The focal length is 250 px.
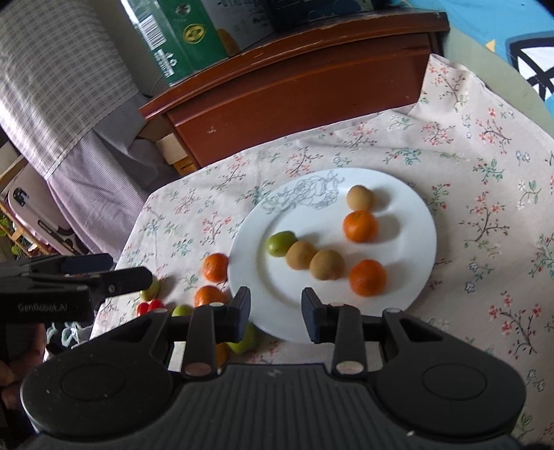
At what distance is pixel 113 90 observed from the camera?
1.589 feet

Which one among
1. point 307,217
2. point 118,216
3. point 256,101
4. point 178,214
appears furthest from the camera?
point 118,216

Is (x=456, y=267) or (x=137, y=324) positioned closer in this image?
(x=137, y=324)

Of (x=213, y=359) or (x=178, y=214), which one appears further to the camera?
(x=178, y=214)

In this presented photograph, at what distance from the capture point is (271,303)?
22.0 cm

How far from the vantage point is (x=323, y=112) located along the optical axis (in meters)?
0.358

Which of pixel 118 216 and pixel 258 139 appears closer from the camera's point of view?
pixel 258 139

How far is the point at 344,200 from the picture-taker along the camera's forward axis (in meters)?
0.273

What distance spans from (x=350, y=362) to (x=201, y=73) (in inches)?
14.75

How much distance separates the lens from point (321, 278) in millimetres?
213

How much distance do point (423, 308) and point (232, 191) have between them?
293 millimetres

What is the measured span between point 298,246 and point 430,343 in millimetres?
172

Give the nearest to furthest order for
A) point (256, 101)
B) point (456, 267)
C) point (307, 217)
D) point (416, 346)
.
point (416, 346) → point (456, 267) → point (307, 217) → point (256, 101)

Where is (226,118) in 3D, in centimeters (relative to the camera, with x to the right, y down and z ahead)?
(-7.4, -18.1, 37.7)

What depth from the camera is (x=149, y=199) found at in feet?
1.583

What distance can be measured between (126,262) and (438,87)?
1.763ft

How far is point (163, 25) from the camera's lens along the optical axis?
247mm

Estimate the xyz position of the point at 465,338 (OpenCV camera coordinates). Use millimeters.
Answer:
(143, 79, 140)

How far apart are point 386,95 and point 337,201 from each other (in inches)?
7.96

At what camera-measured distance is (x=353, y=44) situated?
0.872ft

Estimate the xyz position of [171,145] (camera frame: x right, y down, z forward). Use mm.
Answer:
(-242, -207, 558)

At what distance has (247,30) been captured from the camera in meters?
0.341

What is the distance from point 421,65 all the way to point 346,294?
0.339 metres
